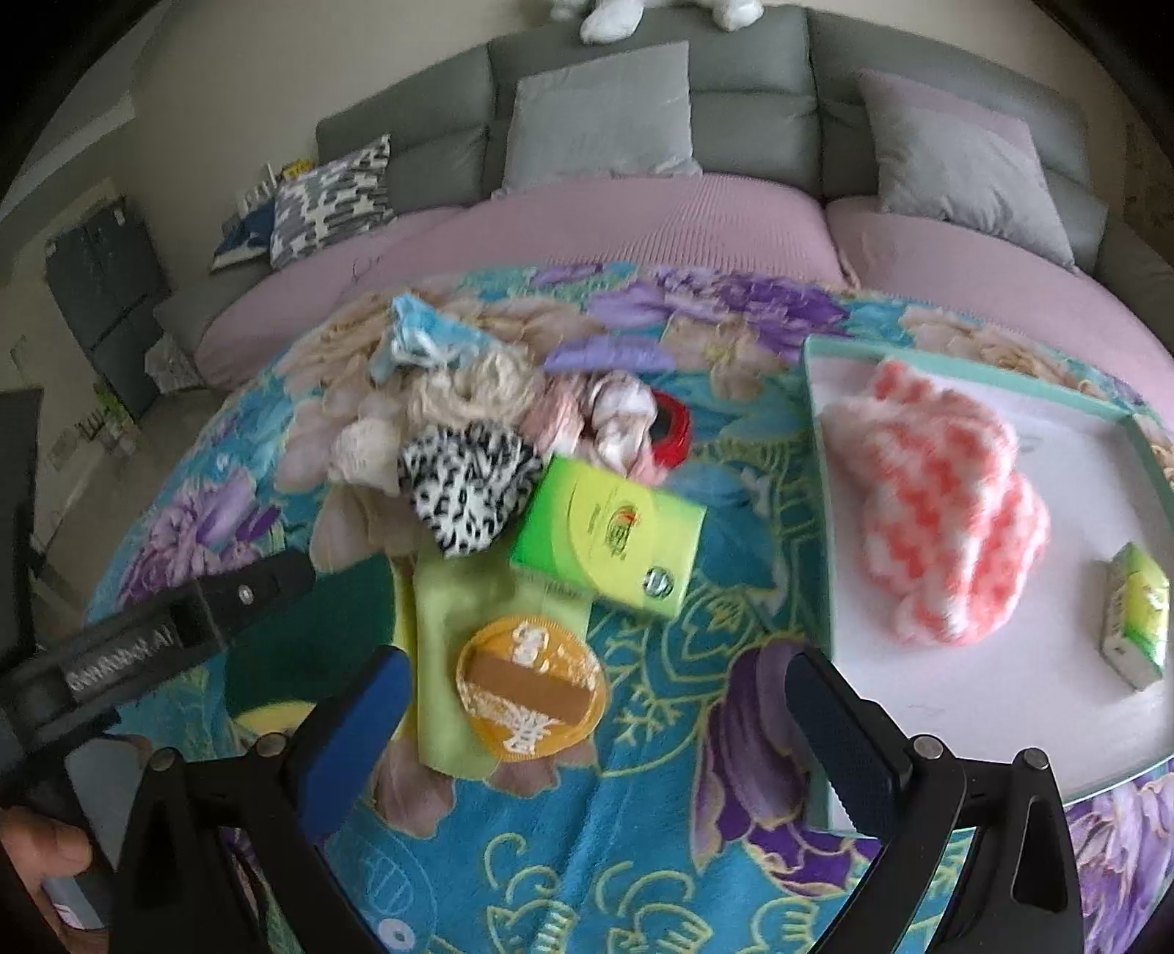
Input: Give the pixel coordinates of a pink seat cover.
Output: (624, 227)
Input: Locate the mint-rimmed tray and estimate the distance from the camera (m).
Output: (815, 439), 0.175 m
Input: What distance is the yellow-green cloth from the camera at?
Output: around 0.165 m
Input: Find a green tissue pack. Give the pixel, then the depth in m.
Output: (604, 543), 0.159 m
